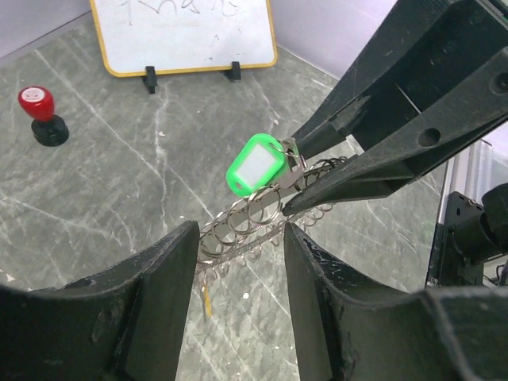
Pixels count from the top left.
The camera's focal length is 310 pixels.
> When handing tools across in bottom-to-top image order, which of the red-capped knob or the green key at (262, 160) passes over first?
the green key
> Suppose something hits the red-capped knob on the side opposite the green key at (262, 160). Does the red-capped knob move left or right in the image?
right
> In a mirrored, selfie-style preview of this shot, which way from the green key at (262, 160) is the red-capped knob: right or left?
right
> A graduated filter darkens the photo progressively toward its top edge. Which of the green key at (262, 160) or the red-capped knob gets darkened more?
the red-capped knob
> A laser rangefinder at the camera fires one pulse that strikes both the red-capped knob and the green key at (262, 160). Does the reflection off the red-capped knob come back earlier?
no
> Does the red-capped knob fall short of being as close to the camera as the green key at (262, 160)?
yes
